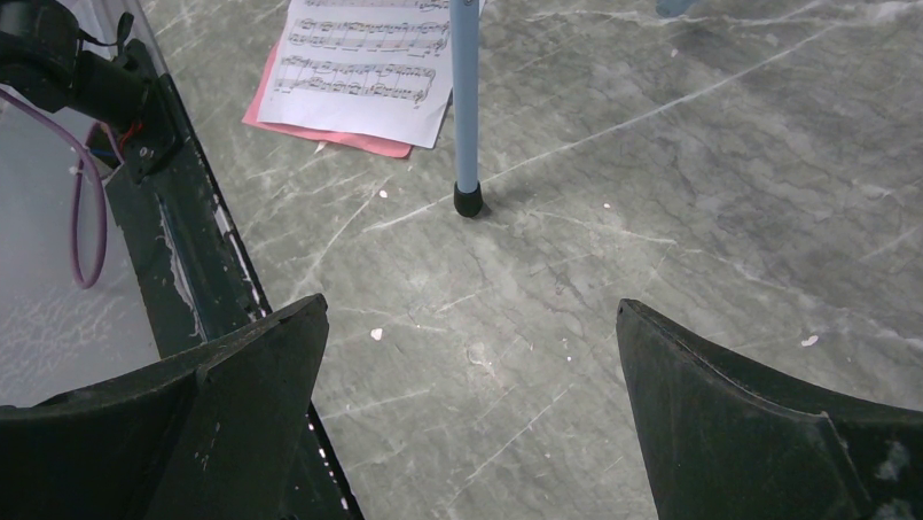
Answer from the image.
Please estimate how far the white page @ (361, 71) lies ahead of the gripper tips along its pointing axis.
A. 73.5 inches
B. 11.9 inches
C. 40.1 inches
D. 21.9 inches
-> B. 11.9 inches
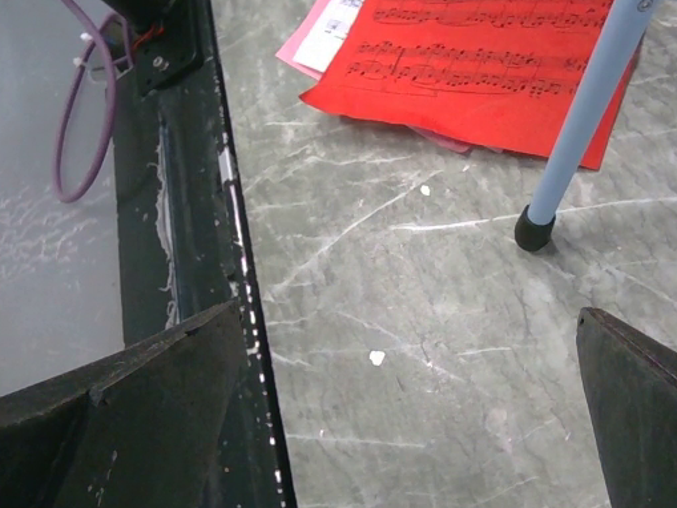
Please estimate how far the white page @ (323, 39) lies ahead of the gripper tips along its pointing axis.
A. 8.5 inches
B. 19.8 inches
C. 13.0 inches
-> C. 13.0 inches
